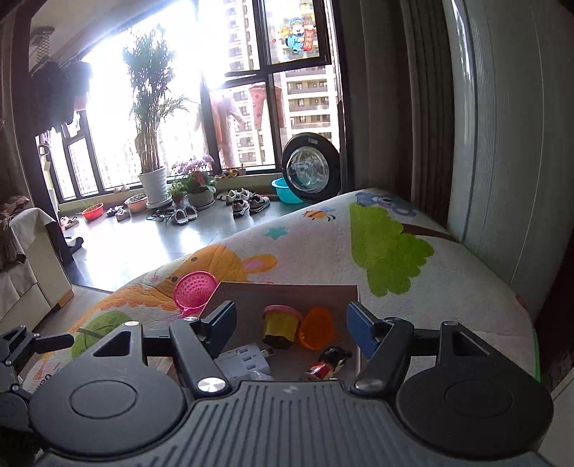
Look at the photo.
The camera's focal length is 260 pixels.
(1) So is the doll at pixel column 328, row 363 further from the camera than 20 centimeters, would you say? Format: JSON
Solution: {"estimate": true}
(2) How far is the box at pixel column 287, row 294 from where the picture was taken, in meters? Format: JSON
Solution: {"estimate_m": 0.353}
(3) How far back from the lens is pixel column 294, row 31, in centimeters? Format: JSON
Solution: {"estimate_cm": 188.8}
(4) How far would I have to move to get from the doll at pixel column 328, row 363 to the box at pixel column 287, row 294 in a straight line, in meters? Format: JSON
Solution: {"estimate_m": 0.108}
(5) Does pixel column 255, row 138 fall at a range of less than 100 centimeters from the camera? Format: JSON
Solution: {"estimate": false}
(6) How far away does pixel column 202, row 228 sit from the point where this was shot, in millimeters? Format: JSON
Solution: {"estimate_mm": 2036}
